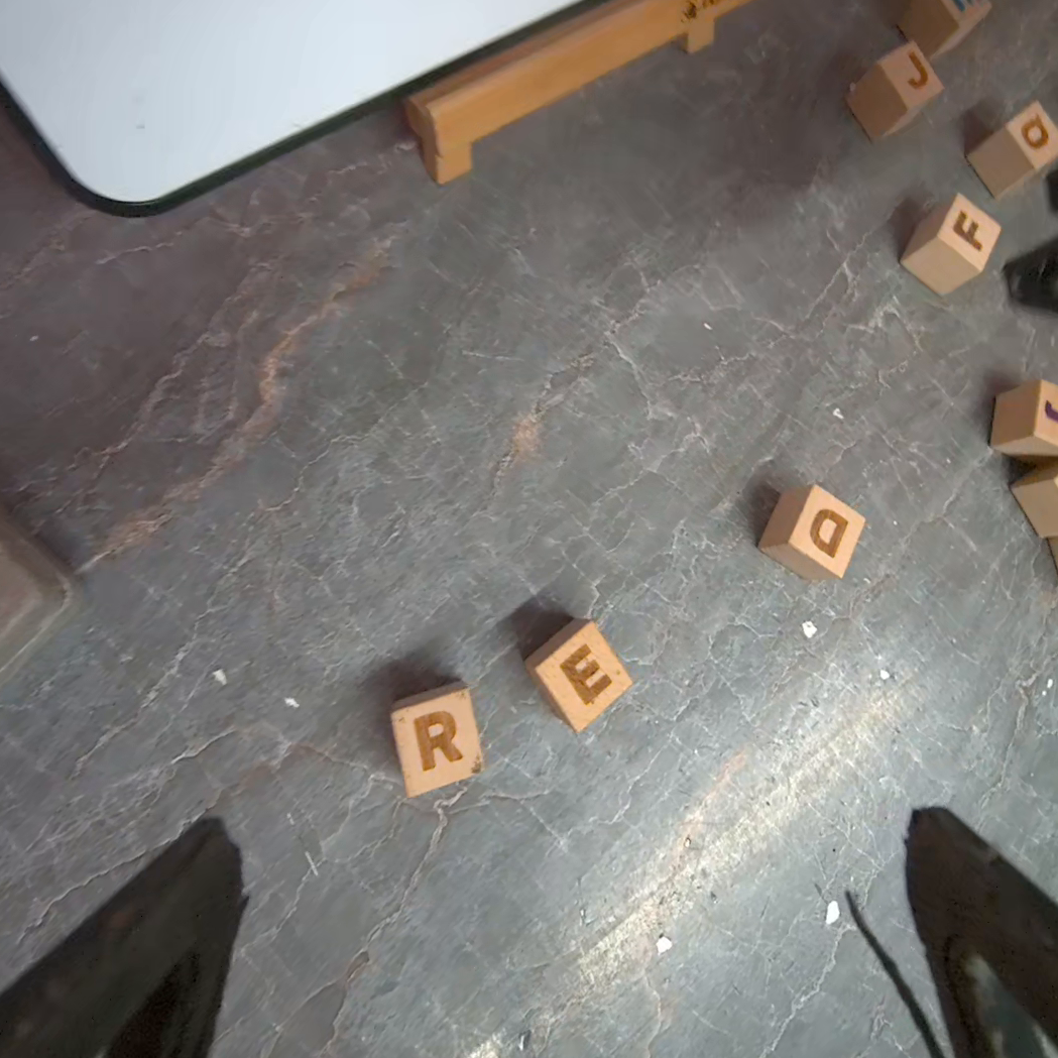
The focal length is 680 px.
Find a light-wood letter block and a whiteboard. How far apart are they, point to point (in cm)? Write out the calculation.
Light-wood letter block: at (812, 532), depth: about 30.2 cm
Whiteboard: at (187, 6), depth: about 21.1 cm
Offset across the image: about 27.9 cm
Depth offset = 30.2 - 21.1 = 9.1 cm
Straight-line distance = sqrt(offset across the image^2 + depth offset^2) = sqrt(27.9^2 + 9.1^2) = 29.3 cm
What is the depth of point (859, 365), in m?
0.357
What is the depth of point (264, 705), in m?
0.270
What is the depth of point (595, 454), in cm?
31.8
